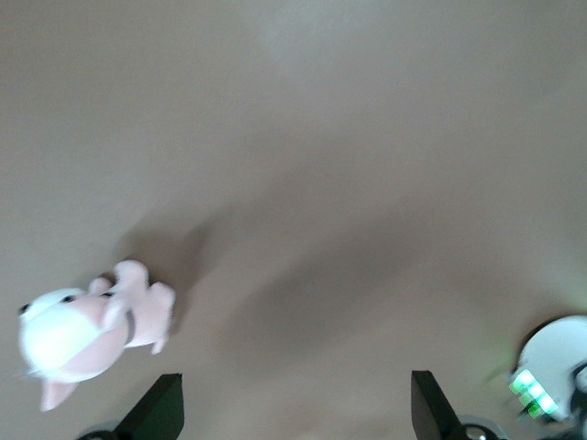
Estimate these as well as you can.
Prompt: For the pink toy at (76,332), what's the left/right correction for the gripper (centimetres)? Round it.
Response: Approximately 26cm left.

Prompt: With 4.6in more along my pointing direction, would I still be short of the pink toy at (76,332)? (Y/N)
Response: Y

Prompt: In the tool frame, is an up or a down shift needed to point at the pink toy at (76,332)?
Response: It's down.

